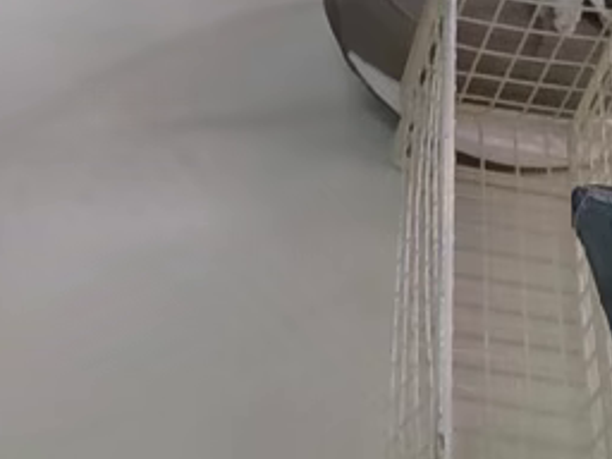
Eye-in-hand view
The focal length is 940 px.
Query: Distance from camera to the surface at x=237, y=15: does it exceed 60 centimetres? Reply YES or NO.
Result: NO
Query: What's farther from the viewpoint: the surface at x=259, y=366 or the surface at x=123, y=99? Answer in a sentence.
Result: In terms of distance to the camera, between the surface at x=259, y=366 and the surface at x=123, y=99 the larger belongs to the surface at x=123, y=99.
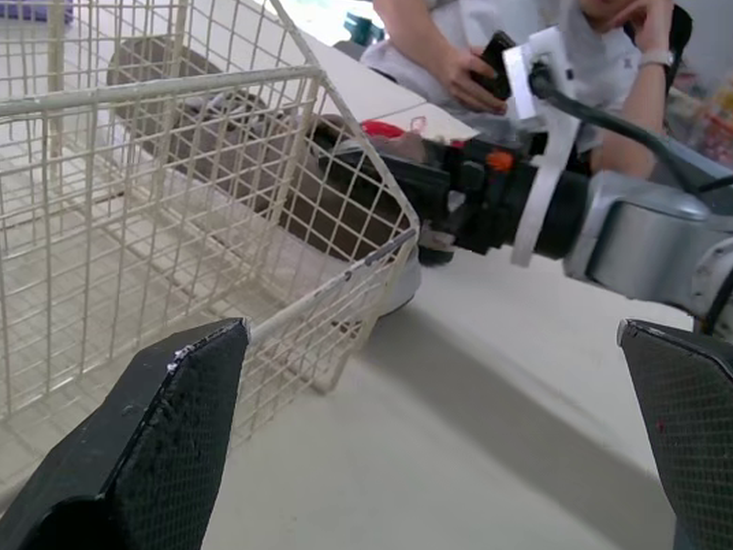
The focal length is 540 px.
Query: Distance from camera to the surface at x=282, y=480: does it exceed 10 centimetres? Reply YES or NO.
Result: YES
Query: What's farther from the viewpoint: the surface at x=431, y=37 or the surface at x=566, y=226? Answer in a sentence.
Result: In terms of distance to the camera, between the surface at x=431, y=37 and the surface at x=566, y=226 the larger belongs to the surface at x=431, y=37.
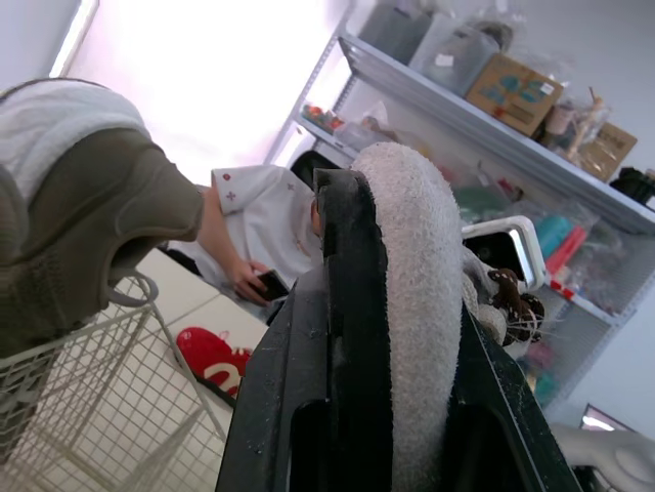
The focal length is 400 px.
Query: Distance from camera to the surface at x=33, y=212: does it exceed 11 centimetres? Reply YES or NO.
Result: YES
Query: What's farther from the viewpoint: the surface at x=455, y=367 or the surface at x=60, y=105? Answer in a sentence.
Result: In terms of distance to the camera, between the surface at x=455, y=367 and the surface at x=60, y=105 the larger belongs to the surface at x=60, y=105.
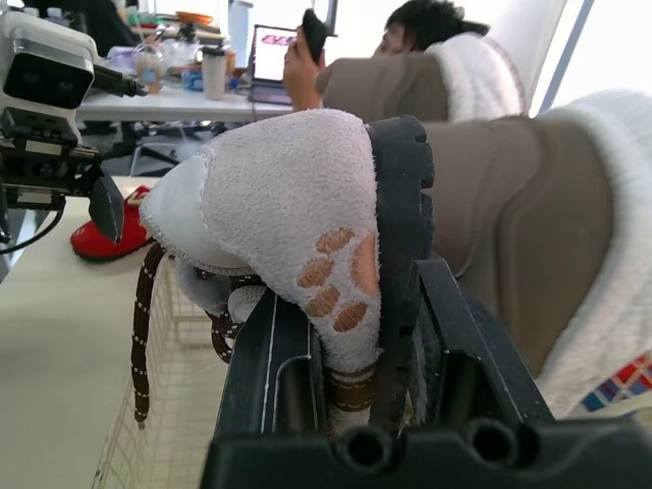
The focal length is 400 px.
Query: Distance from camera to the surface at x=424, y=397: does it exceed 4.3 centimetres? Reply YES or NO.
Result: YES
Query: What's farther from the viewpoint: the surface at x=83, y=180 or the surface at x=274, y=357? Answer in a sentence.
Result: In terms of distance to the camera, between the surface at x=83, y=180 and the surface at x=274, y=357 the larger belongs to the surface at x=83, y=180.
